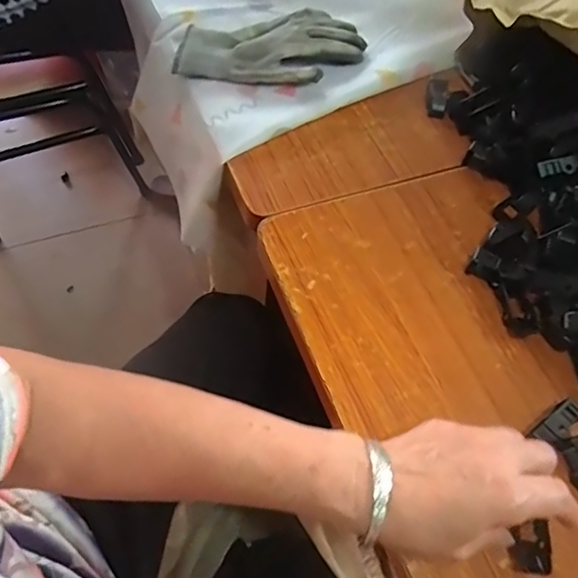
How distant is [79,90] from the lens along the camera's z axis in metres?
0.96

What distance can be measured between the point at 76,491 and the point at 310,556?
52.9cm

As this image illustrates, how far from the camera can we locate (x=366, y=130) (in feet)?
1.89

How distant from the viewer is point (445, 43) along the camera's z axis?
0.64 metres

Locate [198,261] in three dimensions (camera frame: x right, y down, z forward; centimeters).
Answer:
(-19.1, -5.8, 112.0)

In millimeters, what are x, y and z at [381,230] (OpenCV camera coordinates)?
(88, -55, 501)

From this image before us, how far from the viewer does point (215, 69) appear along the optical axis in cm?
58.0

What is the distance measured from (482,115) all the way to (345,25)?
0.646 ft

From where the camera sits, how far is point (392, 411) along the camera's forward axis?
1.372 ft

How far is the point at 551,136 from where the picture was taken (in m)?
0.52

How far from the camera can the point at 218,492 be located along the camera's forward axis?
1.045 ft

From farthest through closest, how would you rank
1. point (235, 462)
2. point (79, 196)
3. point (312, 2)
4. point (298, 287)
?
point (79, 196) → point (312, 2) → point (298, 287) → point (235, 462)

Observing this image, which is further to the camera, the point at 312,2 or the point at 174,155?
the point at 312,2

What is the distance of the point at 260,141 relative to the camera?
0.55 m

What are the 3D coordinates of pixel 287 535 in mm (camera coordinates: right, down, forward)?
(-1, 357, 764)

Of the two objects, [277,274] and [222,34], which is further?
[222,34]

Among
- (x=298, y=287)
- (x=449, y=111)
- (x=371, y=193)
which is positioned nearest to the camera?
(x=298, y=287)

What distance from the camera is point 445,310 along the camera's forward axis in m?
0.47

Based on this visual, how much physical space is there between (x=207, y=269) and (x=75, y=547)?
0.74 meters

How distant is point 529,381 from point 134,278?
874mm

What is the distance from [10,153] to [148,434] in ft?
2.93

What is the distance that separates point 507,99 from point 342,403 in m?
0.37
